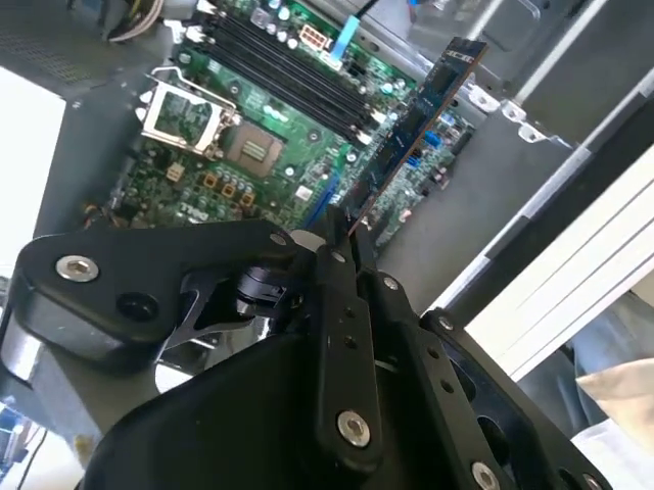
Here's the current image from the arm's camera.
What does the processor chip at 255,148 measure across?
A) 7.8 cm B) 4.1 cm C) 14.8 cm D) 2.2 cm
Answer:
B) 4.1 cm
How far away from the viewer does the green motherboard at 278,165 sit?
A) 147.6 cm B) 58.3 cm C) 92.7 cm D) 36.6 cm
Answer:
D) 36.6 cm
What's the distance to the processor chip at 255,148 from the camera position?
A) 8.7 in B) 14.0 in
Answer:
B) 14.0 in
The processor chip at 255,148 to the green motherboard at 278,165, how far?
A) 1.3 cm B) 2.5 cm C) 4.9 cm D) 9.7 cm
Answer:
B) 2.5 cm
